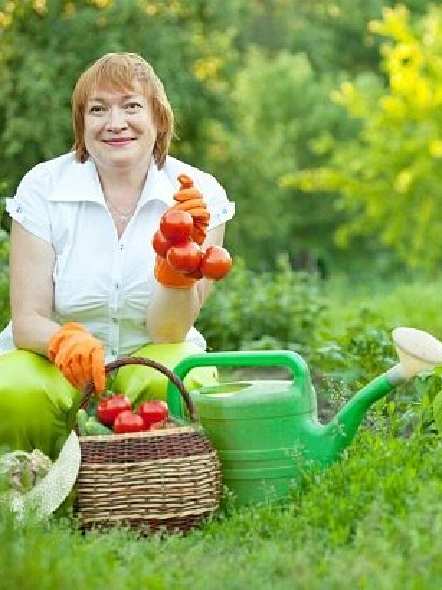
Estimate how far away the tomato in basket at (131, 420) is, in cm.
311.5
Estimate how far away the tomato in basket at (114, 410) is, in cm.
318.8
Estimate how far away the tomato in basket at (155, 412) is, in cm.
314.5
